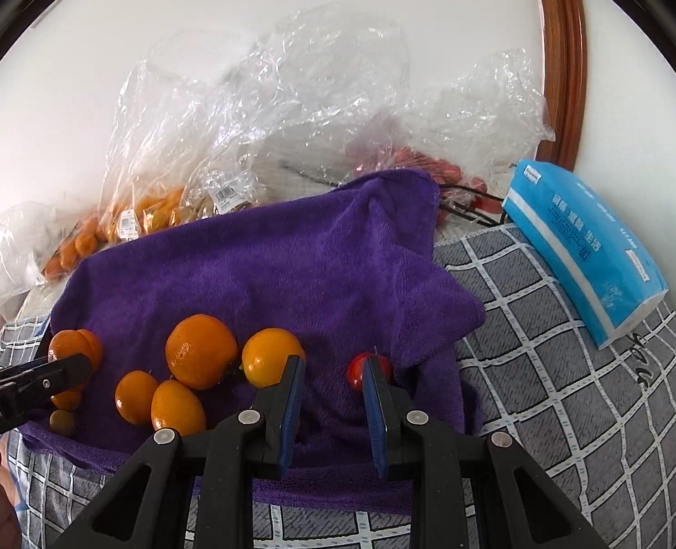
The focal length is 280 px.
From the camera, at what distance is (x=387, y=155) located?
24.2 cm

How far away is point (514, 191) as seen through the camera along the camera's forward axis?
0.673 ft

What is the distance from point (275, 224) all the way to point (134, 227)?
206 millimetres

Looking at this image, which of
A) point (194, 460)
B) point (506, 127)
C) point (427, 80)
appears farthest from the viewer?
point (427, 80)

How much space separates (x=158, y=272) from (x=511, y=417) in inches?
11.82

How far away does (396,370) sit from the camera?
0.127 m

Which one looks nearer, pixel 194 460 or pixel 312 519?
pixel 194 460

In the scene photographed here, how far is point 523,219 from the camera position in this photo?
0.658ft

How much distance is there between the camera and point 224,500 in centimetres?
4.1

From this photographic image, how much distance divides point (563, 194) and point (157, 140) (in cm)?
41.5

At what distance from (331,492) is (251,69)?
363mm

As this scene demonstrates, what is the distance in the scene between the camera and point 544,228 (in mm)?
176

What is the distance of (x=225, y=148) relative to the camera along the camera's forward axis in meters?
0.240

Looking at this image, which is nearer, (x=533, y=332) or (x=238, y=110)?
(x=533, y=332)

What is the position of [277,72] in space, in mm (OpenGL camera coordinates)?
(-52, 180, -198)

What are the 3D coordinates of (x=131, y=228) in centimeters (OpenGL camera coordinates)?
(-26.1, 6.3, -28.3)

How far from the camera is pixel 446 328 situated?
0.119 m

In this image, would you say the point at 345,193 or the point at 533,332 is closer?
the point at 533,332

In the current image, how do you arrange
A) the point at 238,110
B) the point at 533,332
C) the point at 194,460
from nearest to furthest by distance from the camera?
the point at 194,460 < the point at 533,332 < the point at 238,110

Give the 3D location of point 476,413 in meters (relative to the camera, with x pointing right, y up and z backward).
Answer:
(0.065, -0.064, -0.109)

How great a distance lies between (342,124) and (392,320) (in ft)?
0.540

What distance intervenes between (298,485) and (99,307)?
10.58 inches

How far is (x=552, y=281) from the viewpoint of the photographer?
0.162 meters
